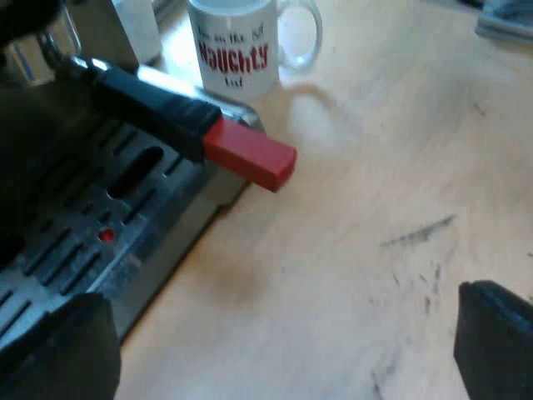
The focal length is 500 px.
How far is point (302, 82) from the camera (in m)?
0.52
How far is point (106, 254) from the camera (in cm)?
33.6
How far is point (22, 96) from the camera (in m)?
0.36
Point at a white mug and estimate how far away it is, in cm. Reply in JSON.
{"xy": [239, 52], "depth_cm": 46.1}
